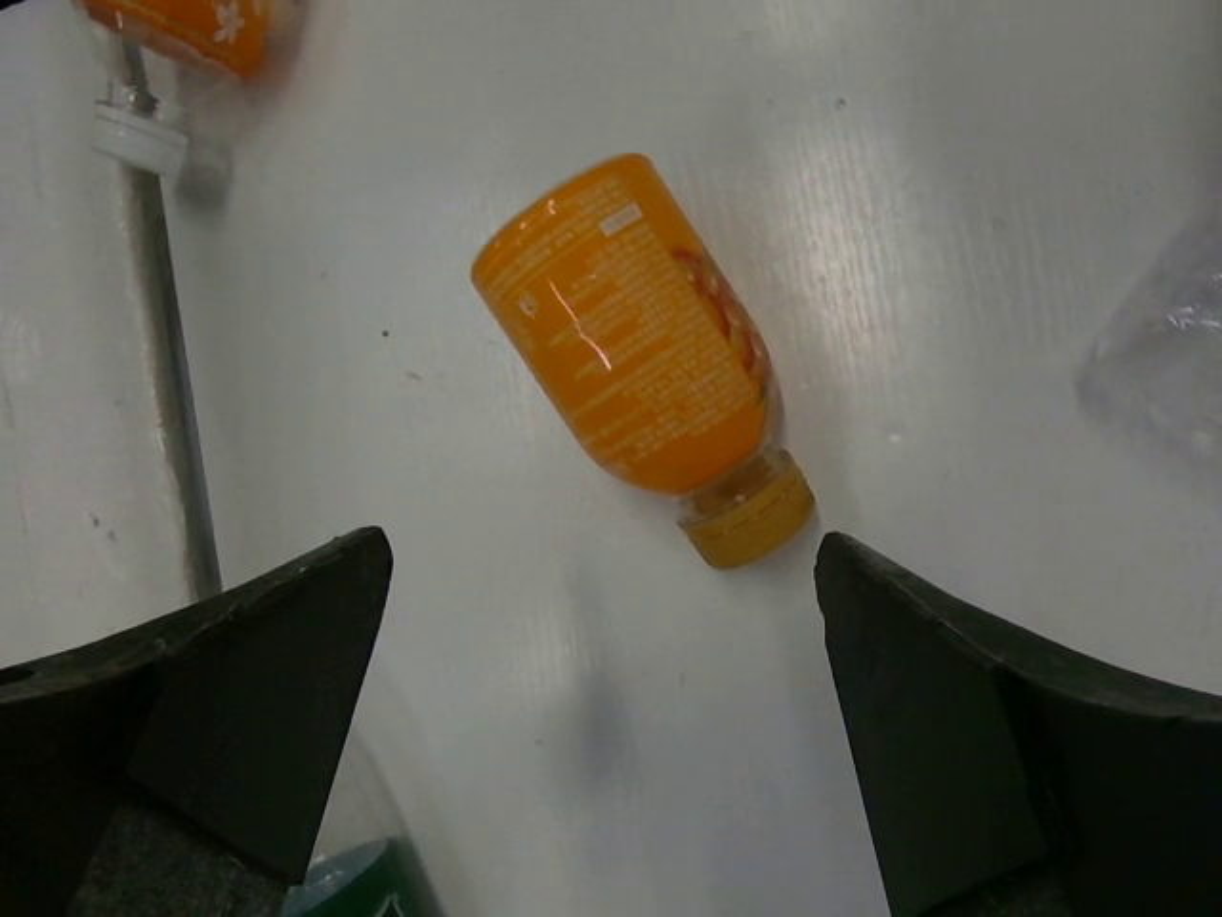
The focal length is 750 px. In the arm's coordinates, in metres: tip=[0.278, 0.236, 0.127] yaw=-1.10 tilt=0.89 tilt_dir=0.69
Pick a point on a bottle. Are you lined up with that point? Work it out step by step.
Bottle: pixel (600, 281)
Going straight down, the gripper lands at: (678, 514)
Offset right in the image ≈ -0.013 m
Offset up in the image ≈ 0.063 m
Image right, in the arm's axes = (cos(yaw), sin(yaw)) = (cos(-1.10), sin(-1.10)) = (0.454, -0.891)
Image up, in the arm's axes = (-sin(yaw), cos(yaw)) = (0.891, 0.454)
Move = offset right * image right + offset up * image up = -0.013 * (0.454, -0.891) + 0.063 * (0.891, 0.454) = (0.050, 0.040) m
Goal = tip + move = (0.278, 0.236) + (0.050, 0.040) = (0.328, 0.276) m
Length of the move = sqrt(0.050^2 + 0.040^2) = 0.064 m
Lined up (within 0.02 m)? 0.064 >= 0.02, so no
